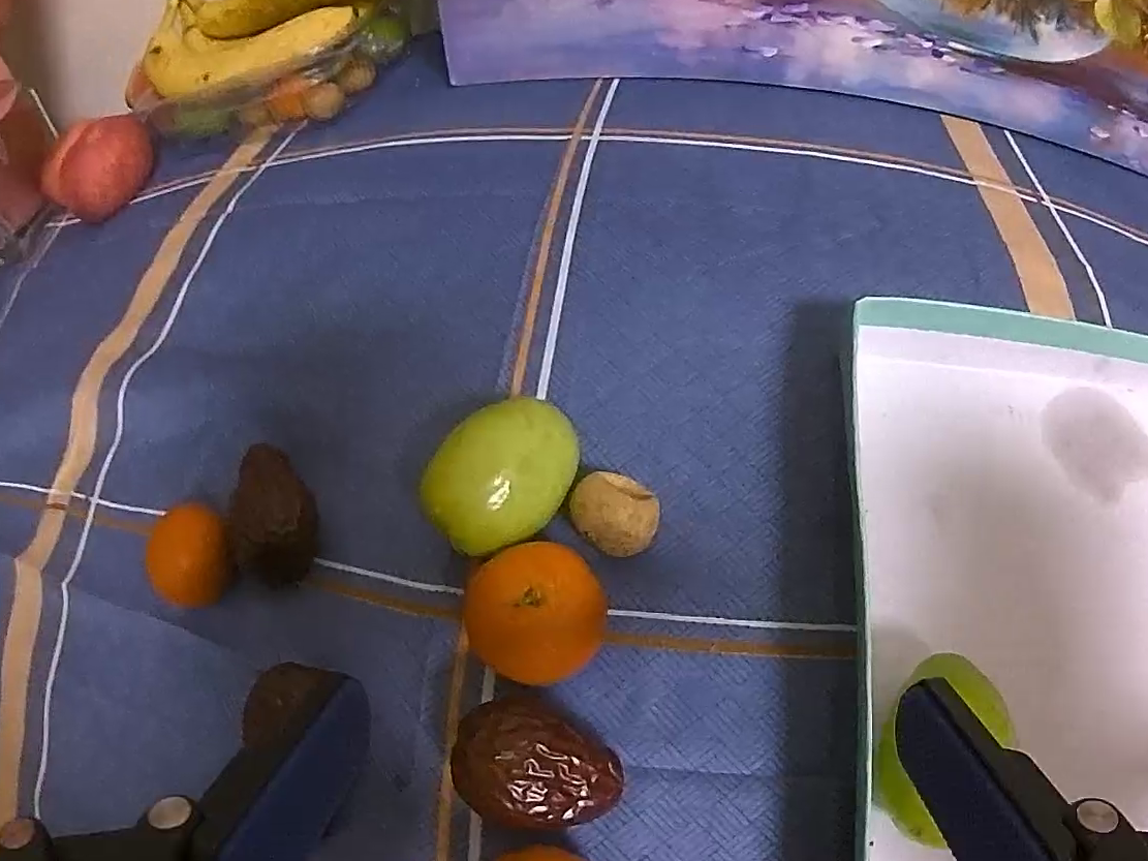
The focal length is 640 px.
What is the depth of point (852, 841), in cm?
15.2
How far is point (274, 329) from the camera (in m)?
0.235
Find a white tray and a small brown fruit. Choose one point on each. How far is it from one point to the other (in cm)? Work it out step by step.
White tray: at (1130, 526), depth ~ 18.0 cm
Small brown fruit: at (614, 512), depth ~ 17.9 cm
Gap across the image ~ 19.0 cm
Depth gap = 18.0 - 17.9 = 0.1 cm
Distance = sqrt(gap across the image**2 + depth gap**2) = sqrt(19.0**2 + 0.1**2) = 19.0 cm
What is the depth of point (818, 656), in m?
0.175
